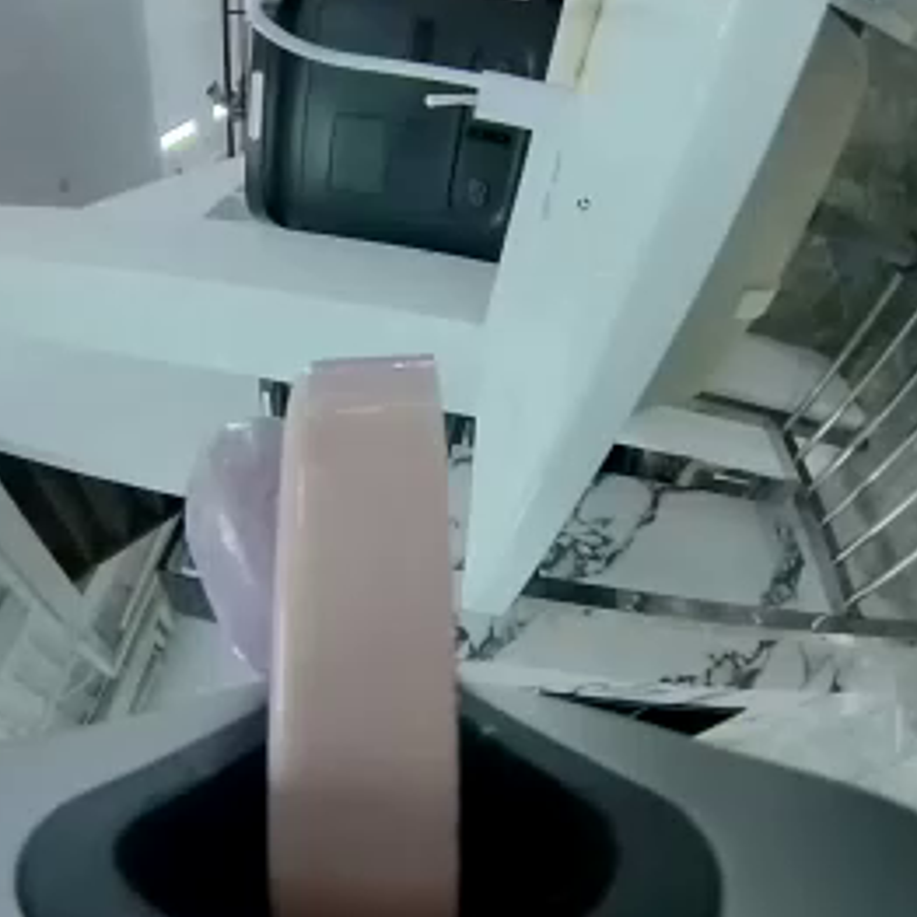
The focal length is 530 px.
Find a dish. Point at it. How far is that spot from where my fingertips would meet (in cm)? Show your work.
Where the fingertips would meet: pixel (363, 684), depth ≈ 10.7 cm
Dish: pixel (362, 589), depth ≈ 8.5 cm
Ahead = object depth − fingertip depth = 8.5 − 10.7 = -2.2 cm
Right of the fingertips ≈ 0.1 cm
Down from the fingertips ≈ -2.8 cm
Straight-line distance = √(ahead² + right² + down²) = √((-2.2)² + 0.1² + (-2.8)²) = 3.6 cm
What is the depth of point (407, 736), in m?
0.076
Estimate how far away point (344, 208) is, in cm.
106.6
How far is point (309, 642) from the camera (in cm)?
8.2
